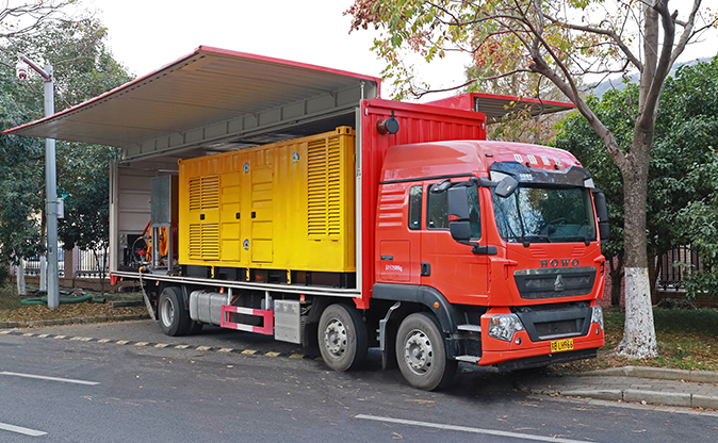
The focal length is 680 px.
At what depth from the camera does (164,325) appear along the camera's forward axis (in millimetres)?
13383

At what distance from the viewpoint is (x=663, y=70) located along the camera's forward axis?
8.63 m

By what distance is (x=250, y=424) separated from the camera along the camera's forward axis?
6445 mm

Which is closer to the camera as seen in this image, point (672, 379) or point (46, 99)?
point (672, 379)

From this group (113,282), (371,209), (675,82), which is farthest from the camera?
(113,282)

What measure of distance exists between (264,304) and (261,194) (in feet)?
5.74

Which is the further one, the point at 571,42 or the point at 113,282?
the point at 113,282

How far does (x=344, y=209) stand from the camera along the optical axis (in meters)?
9.07

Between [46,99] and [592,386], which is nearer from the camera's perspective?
[592,386]

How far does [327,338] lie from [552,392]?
3.10 metres

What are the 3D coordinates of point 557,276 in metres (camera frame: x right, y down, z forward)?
(2.30, 0.64, 7.88)

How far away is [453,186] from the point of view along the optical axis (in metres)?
7.73

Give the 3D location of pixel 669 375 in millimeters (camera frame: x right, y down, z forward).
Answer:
(3749, 1859, 8211)

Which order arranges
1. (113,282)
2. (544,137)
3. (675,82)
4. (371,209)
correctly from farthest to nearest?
(544,137) → (113,282) → (675,82) → (371,209)

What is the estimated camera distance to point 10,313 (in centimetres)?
1571

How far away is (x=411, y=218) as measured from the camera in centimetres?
834

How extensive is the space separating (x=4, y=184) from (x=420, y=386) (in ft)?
41.3

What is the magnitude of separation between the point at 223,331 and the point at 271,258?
13.4 ft

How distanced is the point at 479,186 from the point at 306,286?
321 centimetres

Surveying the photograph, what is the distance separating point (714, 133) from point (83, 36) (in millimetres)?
17298

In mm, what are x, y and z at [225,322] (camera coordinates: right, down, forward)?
(-2296, 1729, 11680)

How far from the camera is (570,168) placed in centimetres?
848

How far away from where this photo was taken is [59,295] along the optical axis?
17.9 metres
